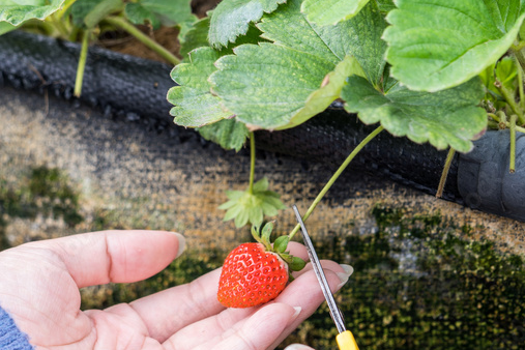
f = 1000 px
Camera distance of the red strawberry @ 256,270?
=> 41.1 centimeters.
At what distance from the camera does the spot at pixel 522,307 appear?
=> 43.5 centimeters.
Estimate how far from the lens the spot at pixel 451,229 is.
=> 43.7 centimeters.
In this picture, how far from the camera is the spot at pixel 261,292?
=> 41.5 centimeters.
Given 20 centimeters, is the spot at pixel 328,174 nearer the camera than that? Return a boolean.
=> False
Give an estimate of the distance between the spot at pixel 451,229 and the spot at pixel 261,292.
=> 9.1 centimeters.
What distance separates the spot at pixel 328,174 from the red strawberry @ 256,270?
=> 7.0 centimeters.
